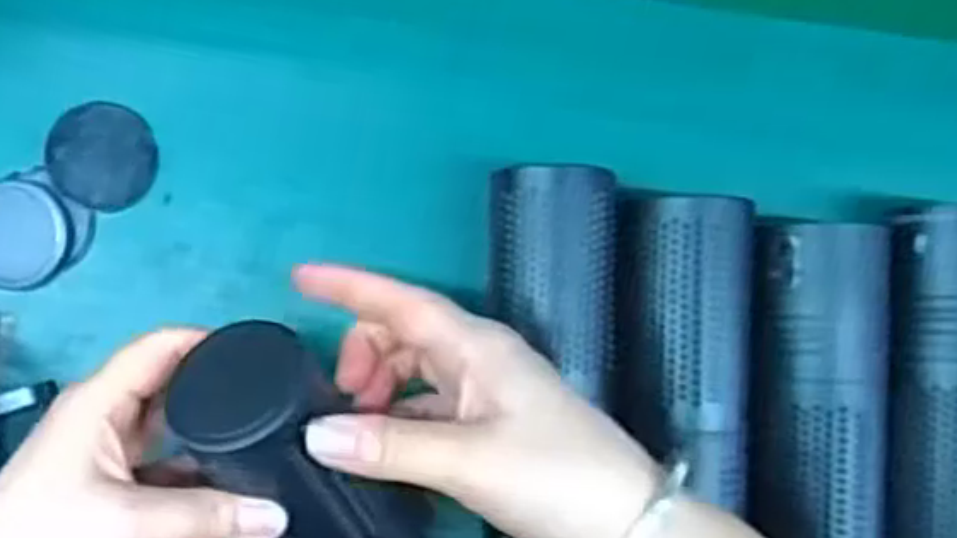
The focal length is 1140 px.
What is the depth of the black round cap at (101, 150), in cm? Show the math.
Opposite edges: (43, 157), (160, 157)
Real span ~ 5.5 cm
Span in pixels = 160 - 43 = 117 px
Distance from the camera = focal length * real span / span in pixels = 1140 * 5.5 / 117 = 53.6 cm
